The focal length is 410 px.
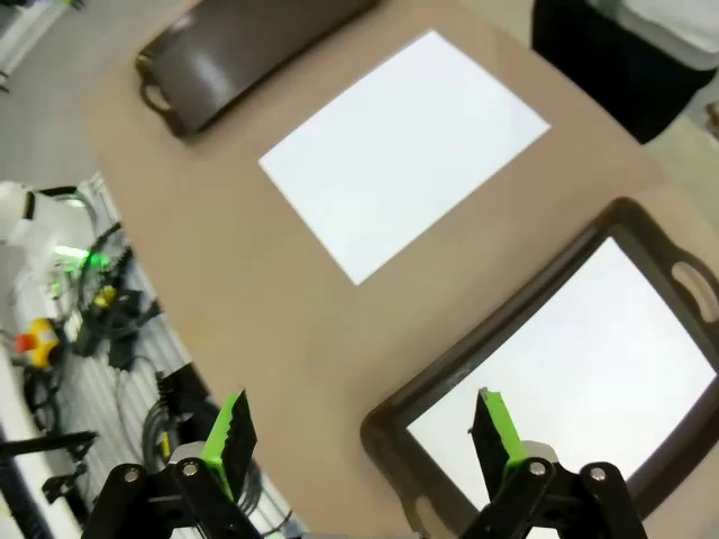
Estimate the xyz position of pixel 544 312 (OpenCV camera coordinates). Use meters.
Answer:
(0.185, 0.032, 0.384)

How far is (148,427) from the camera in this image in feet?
1.982

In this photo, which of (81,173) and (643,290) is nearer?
(643,290)

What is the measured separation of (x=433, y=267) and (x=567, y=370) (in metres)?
0.178

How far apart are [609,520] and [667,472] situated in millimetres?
403

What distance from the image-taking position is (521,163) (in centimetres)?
42.1

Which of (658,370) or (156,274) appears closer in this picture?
(658,370)

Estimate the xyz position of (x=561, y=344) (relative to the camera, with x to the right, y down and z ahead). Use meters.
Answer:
(0.202, 0.063, 0.375)

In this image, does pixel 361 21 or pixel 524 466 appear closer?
pixel 524 466

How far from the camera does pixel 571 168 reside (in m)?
0.407

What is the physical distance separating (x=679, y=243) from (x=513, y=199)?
0.694ft

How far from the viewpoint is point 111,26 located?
1968 millimetres

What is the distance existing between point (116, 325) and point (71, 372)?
0.634 ft

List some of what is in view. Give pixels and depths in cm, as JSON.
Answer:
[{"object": "sheet", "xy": [401, 151], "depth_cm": 45.2}]

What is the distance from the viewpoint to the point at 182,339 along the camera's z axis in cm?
47.0

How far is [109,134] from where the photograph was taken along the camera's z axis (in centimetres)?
57.5

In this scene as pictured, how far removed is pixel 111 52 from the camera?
188.1cm

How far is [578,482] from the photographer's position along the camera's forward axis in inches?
3.35
